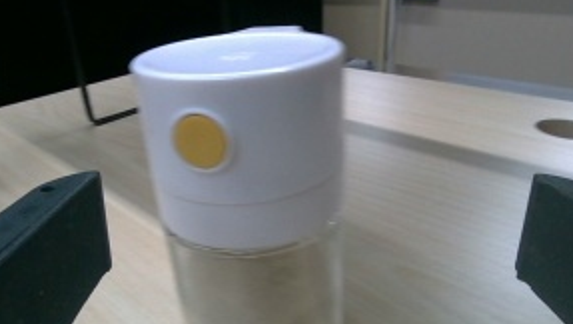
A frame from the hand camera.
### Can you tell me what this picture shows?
A clear container with a white lid stands on a light wooden table, between the dark fingers of a gripper.

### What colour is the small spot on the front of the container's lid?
Yellow-orange

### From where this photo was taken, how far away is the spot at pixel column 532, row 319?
221 mm

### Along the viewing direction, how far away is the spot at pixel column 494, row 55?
1534 mm

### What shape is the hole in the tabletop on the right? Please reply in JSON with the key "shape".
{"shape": "round"}

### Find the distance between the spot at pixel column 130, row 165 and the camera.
392 mm

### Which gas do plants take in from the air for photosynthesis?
Carbon dioxide

